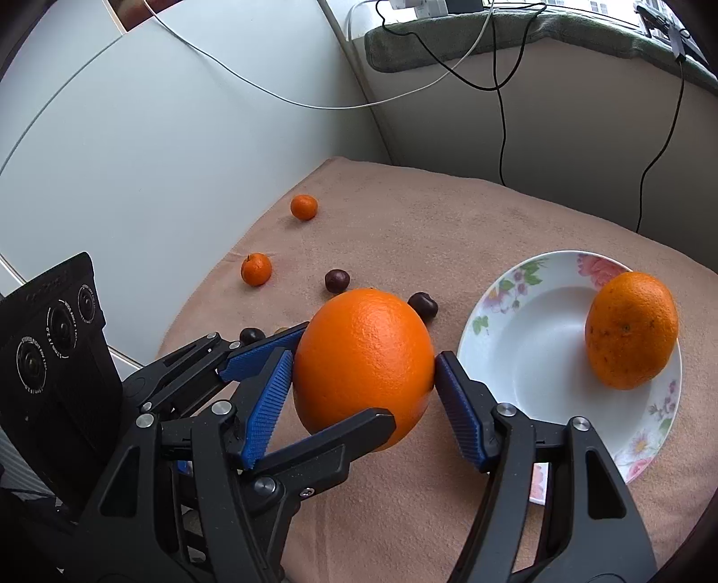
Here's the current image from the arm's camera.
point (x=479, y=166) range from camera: 40.9 cm
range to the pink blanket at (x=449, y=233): 26.1 cm
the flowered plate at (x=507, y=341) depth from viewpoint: 17.2 cm
